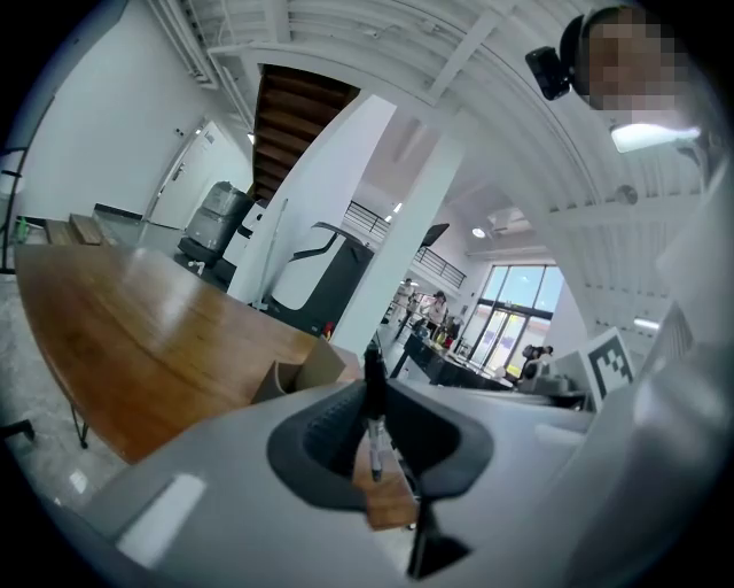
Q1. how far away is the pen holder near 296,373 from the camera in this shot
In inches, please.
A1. 10.4 in from the camera.

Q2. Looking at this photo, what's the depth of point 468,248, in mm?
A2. Approximately 6092 mm.

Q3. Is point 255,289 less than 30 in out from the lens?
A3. no

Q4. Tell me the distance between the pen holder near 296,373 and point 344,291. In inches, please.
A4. I'd say 46.2 in.

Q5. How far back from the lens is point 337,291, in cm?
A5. The depth is 141.8 cm.

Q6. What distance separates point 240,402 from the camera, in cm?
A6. Roughly 21.7 cm.

